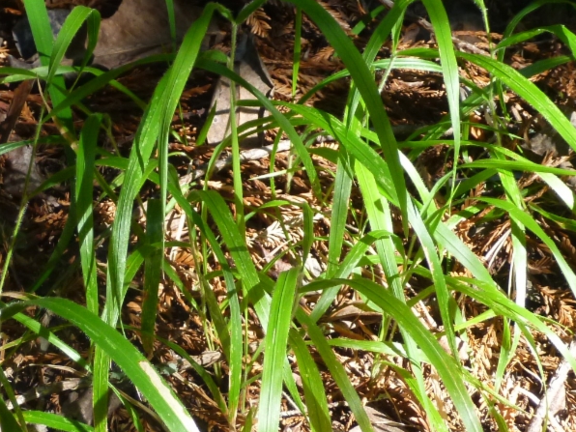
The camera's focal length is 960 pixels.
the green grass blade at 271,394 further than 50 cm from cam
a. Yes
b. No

b.

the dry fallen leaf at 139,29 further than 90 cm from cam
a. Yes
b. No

b.

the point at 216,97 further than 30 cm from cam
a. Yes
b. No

a.

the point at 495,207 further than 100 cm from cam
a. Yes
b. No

b.

